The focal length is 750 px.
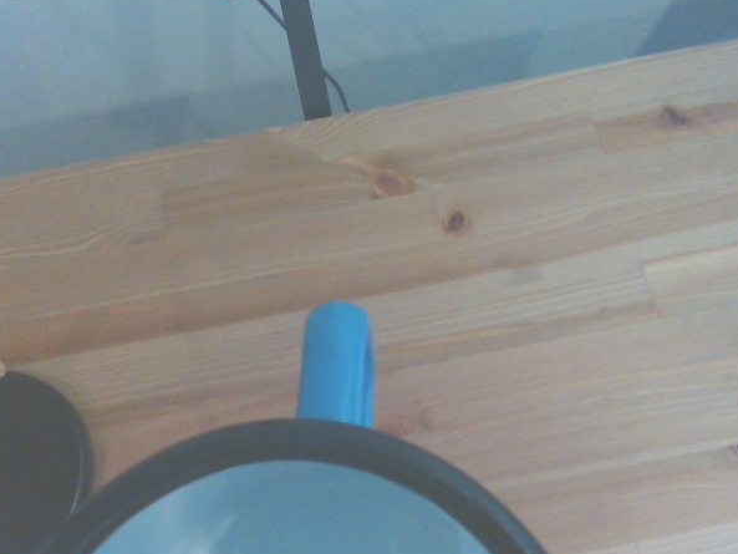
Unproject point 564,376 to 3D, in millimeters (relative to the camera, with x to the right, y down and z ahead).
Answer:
(134, 69, 519)

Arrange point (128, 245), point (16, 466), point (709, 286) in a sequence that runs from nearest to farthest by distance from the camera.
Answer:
point (16, 466), point (709, 286), point (128, 245)

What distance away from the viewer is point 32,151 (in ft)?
3.421

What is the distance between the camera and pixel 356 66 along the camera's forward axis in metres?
1.004

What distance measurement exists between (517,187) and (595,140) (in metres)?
0.076

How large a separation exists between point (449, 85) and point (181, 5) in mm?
383

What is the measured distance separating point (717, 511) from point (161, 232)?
0.436 m

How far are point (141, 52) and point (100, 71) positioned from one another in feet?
0.198

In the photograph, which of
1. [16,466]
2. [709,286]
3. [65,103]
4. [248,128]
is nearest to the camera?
[16,466]

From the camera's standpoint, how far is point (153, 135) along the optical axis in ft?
3.456

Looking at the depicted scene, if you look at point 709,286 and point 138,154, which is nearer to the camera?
point 709,286

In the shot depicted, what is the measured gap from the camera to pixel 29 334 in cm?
55.5

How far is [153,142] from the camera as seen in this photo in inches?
41.96

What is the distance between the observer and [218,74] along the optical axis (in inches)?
38.30

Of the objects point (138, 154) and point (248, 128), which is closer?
point (138, 154)

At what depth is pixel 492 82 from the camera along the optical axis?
1.075 meters

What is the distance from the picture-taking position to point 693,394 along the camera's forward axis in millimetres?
510

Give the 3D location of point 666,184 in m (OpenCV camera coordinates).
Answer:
(0.226, -0.070, 0.580)

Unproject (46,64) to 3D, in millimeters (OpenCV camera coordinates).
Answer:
(-386, -256, 915)

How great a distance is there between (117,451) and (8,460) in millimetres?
70

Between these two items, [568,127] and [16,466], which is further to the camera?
[568,127]

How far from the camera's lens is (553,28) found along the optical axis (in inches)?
39.56

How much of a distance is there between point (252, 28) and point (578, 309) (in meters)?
0.573
